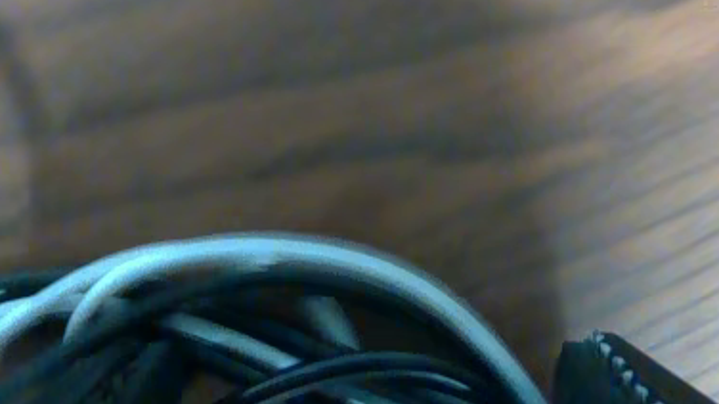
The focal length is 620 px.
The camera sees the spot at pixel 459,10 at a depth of 10.6 cm.
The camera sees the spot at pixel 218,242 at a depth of 10.0 cm.
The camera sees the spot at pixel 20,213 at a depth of 10.3 cm.
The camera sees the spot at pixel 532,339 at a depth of 10.6 cm.
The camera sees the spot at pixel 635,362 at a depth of 8.7 cm.
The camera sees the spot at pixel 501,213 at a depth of 10.6 cm.
